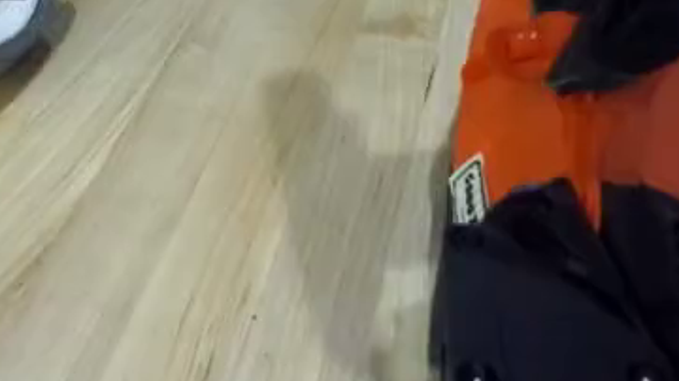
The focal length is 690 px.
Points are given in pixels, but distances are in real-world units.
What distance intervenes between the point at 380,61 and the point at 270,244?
0.405 ft

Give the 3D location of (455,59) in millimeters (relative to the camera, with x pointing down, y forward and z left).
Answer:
(-70, 361, -62)

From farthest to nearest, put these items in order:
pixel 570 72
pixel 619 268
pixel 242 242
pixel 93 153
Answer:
1. pixel 93 153
2. pixel 242 242
3. pixel 570 72
4. pixel 619 268

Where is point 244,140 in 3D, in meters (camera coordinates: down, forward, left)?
(-0.024, 0.333, 0.044)

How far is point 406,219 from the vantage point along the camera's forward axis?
29.9 centimetres

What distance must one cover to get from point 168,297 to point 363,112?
0.125 metres

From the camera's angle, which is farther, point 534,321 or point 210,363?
point 210,363

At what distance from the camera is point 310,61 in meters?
0.366

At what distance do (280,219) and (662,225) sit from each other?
174mm

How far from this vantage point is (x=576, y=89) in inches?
7.88

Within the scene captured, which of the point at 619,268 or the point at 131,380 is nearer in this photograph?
the point at 619,268

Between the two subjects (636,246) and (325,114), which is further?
(325,114)

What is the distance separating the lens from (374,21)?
0.383m

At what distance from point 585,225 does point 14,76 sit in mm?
308

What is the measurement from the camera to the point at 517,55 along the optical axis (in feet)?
0.674

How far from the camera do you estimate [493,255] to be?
0.500ft

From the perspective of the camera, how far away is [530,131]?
20.2 cm

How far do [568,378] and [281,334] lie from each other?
0.532ft

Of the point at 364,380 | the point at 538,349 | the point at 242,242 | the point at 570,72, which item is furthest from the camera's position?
the point at 242,242

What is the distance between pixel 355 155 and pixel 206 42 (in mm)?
115

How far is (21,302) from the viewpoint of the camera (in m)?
0.287

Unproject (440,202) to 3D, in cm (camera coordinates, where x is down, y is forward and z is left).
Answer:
(0.5, 30.4, -4.5)

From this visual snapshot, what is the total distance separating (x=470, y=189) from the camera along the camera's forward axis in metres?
0.221
